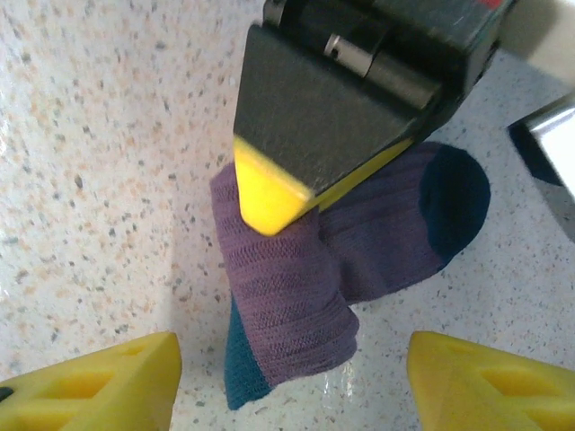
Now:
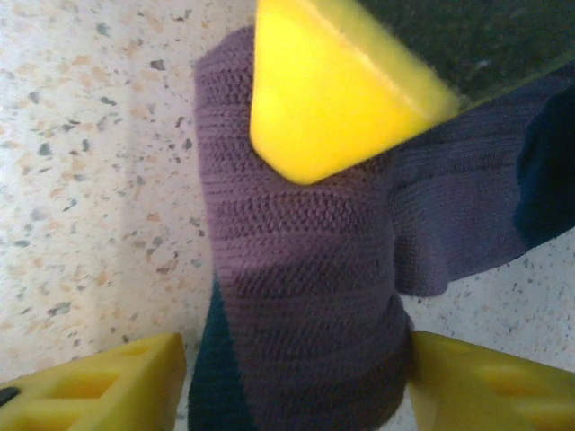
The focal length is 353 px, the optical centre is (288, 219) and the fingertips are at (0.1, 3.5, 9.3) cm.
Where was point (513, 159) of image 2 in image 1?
[415, 203]
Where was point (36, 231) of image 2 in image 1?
[108, 280]
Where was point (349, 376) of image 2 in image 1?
[305, 333]
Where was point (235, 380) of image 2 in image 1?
[246, 344]
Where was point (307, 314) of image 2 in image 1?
[278, 300]
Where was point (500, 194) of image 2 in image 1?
[412, 227]
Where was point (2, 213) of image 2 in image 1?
[89, 271]
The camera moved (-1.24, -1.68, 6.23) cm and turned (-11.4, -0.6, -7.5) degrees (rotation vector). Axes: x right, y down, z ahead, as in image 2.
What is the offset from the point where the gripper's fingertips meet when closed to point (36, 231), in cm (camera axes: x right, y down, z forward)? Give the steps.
Same point in image 1: (108, 280)
Lens distortion: small
Corrected for the turn = (108, 280) rotated by (11.4, 0.6, 7.5) degrees = (112, 186)
Parallax in x = 112 − 36 = 76 px
Pixels from centre = 112 − 288 = -176 px
Depth = (focal length × move right − pixels from centre × move ahead) ÷ parallax = (353 × (-1.24) − (-176) × 6.23) ÷ 76 = (-437.72 − (-1096.48)) ÷ 76 = 658.76 ÷ 76 = 8.7 cm
Right of the camera = (x − centre x) × depth ÷ focal length = (36 − 288) × 8.7 ÷ 353 = -6.2 cm
Down from the camera = (y − centre y) × depth ÷ focal length = (231 − 219) × 8.7 ÷ 353 = 0.3 cm
Offset = (right, down, depth) − fingertips = (-6.2, 0.3, 8.7) − (0.1, 3.5, 9.3) = (-6.3, -3.2, -0.6) cm
Between the fingers? no
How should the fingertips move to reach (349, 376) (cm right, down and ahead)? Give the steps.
Same point in image 1: (305, 333)
Lens distortion: small
Corrected for the turn = (305, 333) rotated by (11.4, 0.6, 7.5) degrees = (298, 261)
Parallax in y = 261 − 376 = -115 px
Pixels from centre = 261 − 219 = 42 px
Depth = (focal length × move down − pixels from centre × move ahead) ÷ parallax = (353 × (-1.68) − 42 × 6.23) ÷ (-115) = (-593.04 − 261.66) ÷ (-115) = -854.7 ÷ (-115) = 7.4 cm
Right of the camera = (x − centre x) × depth ÷ focal length = (349 − 288) × 7.4 ÷ 353 = 1.3 cm
Down from the camera = (y − centre y) × depth ÷ focal length = (376 − 219) × 7.4 ÷ 353 = 3.3 cm
Offset = (right, down, depth) − fingertips = (1.3, 3.3, 7.4) − (0.1, 3.5, 9.3) = (1.2, -0.2, -1.9) cm
Between the fingers? yes
